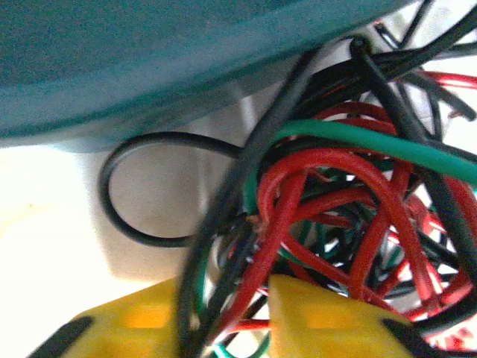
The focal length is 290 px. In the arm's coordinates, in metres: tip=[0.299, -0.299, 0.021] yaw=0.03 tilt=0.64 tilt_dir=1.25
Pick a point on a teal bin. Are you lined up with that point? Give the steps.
Teal bin: pixel (73, 48)
Spot straight below the gripper: (236, 288)
Offset right in the picture ≈ -0.055 m
Offset up in the picture ≈ 0.076 m
Picture right, in the arm's axes = (cos(yaw), sin(yaw)) = (cos(0.03), sin(0.03)) = (1.000, 0.030)
Picture up, in the arm's axes = (-sin(yaw), cos(yaw)) = (-0.030, 1.000)
Move = offset right · picture right + offset up · picture up = -0.055 · (1.000, 0.030) + 0.076 · (-0.030, 1.000) = (-0.057, 0.074) m
Target = tip + move = (0.299, -0.299) + (-0.057, 0.074) = (0.242, -0.225) m
Length of the move = √((-0.057)² + 0.074²) = 0.093 m
Lined up (within 0.02 m)? 0.093 ≥ 0.02, so no
